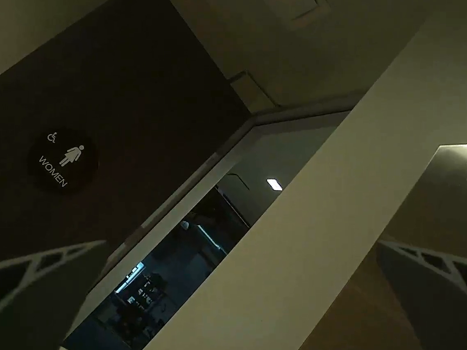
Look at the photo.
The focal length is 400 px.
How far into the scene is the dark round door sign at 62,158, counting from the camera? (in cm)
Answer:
Approximately 168.7 centimetres.
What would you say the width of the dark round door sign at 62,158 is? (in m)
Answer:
Approximately 0.290 metres.
